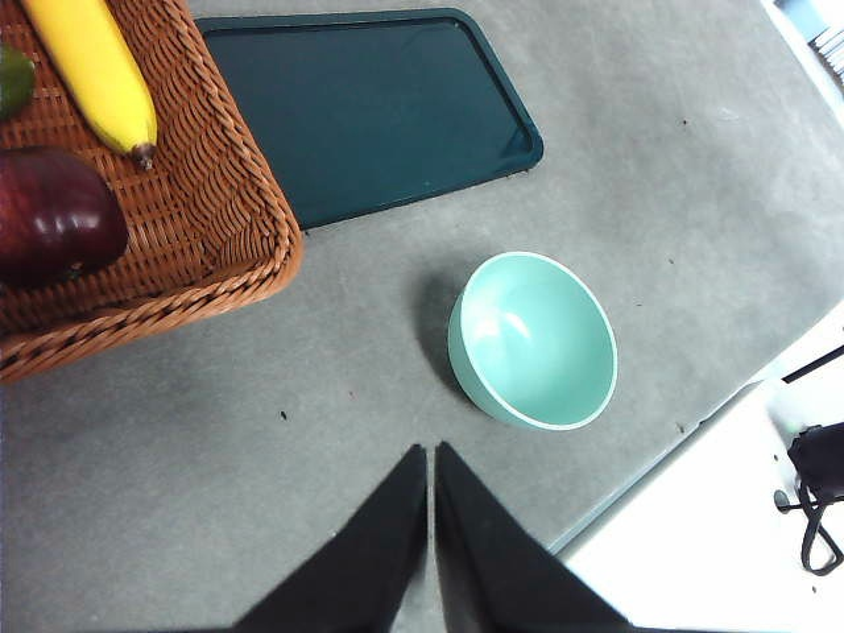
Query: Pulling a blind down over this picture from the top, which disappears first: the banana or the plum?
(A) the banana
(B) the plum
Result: (A) the banana
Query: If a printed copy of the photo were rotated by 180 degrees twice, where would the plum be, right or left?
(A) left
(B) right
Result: (A) left
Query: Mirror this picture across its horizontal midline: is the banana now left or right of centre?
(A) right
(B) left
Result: (B) left
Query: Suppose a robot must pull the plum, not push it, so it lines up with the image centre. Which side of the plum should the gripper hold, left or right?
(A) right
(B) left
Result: (A) right
